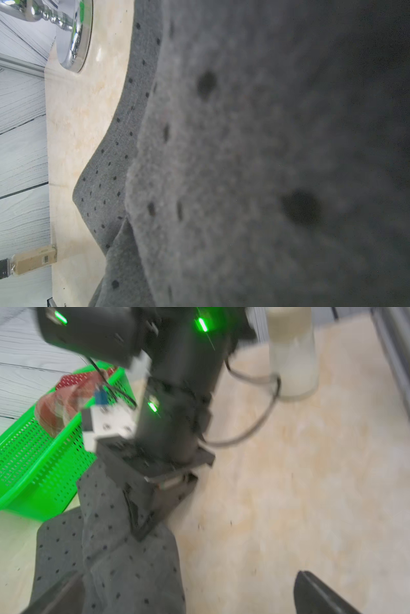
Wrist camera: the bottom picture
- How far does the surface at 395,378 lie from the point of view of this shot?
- It's roughly 29.3 cm from the lens.
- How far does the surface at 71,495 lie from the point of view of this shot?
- It's roughly 35.1 cm from the lens.
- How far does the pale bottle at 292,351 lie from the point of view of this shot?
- It's roughly 28.4 cm from the lens.
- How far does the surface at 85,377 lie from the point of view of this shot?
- It's roughly 38.1 cm from the lens.
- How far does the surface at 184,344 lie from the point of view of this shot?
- It's roughly 13.6 cm from the lens.
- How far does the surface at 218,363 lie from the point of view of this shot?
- It's roughly 15.2 cm from the lens.
